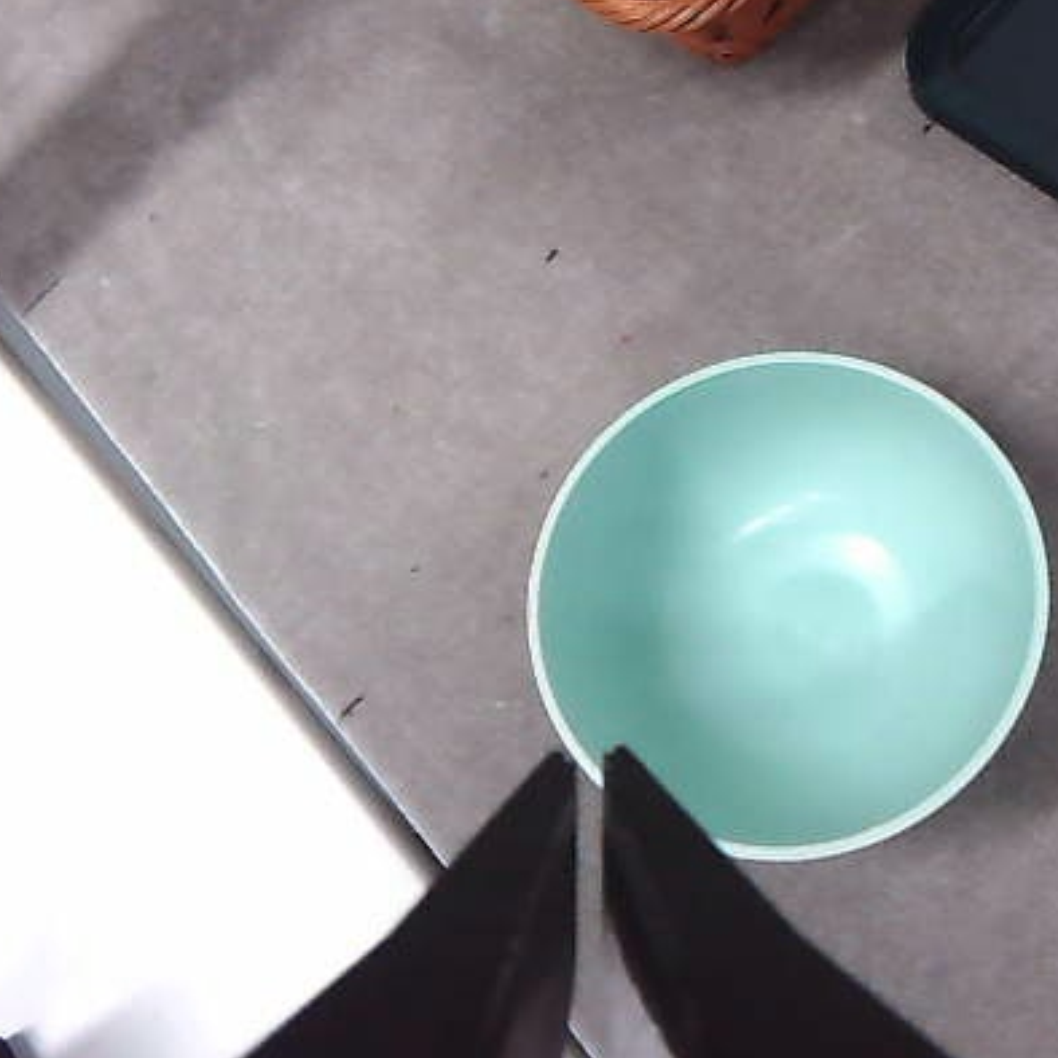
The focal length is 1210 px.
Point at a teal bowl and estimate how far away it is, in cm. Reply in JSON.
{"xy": [790, 586], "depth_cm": 33.3}
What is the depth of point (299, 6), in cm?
47.5
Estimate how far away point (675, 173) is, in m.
0.391
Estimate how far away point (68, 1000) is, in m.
0.361
